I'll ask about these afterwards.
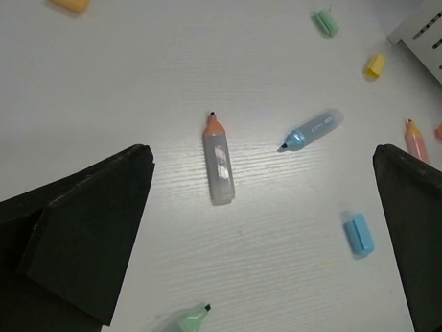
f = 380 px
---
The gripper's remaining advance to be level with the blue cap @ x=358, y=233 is 78 mm.
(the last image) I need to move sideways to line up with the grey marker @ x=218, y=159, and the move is 57 mm left.
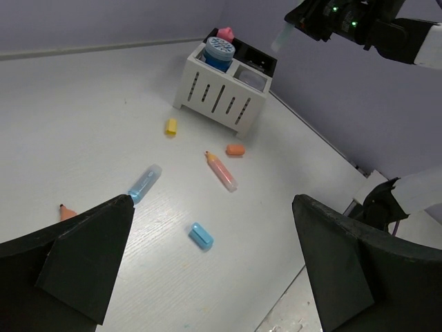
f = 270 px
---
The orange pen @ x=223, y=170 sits 415 mm from the gripper's fingertips.
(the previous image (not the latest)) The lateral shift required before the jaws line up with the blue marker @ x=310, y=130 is 49 mm right.
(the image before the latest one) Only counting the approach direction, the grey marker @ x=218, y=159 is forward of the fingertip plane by 133 mm.
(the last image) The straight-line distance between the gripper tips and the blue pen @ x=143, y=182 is 353 mm.
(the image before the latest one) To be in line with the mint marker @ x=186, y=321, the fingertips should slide 75 mm left.
